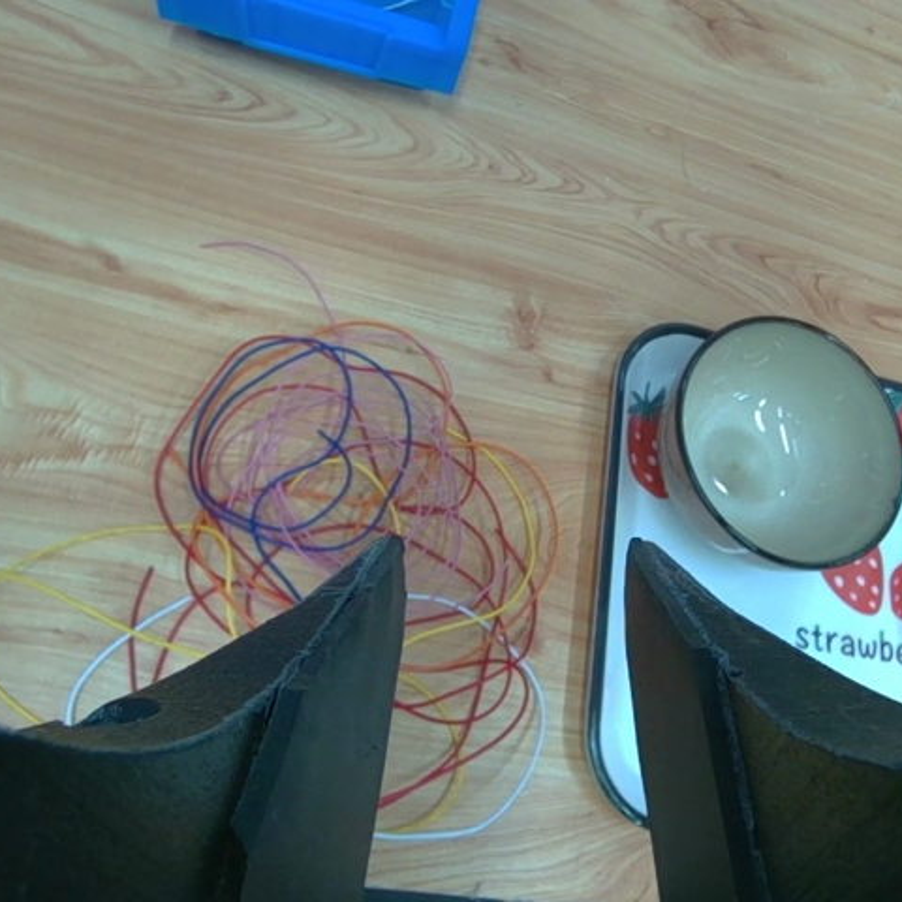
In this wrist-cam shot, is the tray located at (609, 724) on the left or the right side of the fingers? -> Right.
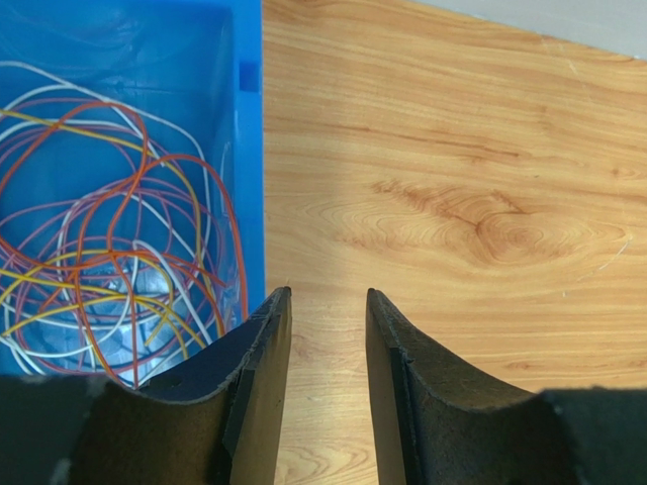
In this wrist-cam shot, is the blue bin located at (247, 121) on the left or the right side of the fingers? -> Left.
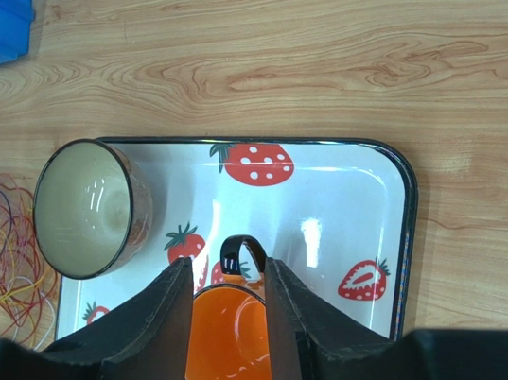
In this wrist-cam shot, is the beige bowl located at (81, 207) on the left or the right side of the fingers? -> Left.
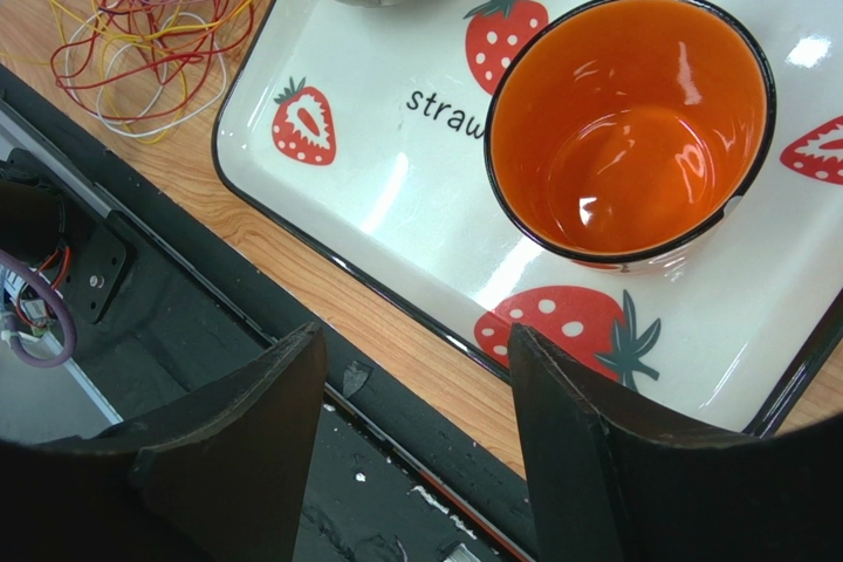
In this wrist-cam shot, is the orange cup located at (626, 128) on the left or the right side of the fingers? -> Right.
